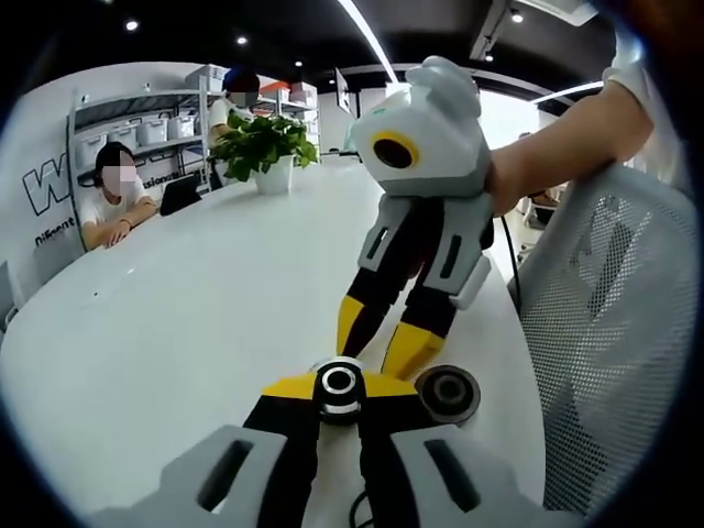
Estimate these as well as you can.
- Locate a wheel and estimate the distance from the camera (cm).
- [339, 387], 12.0 centimeters
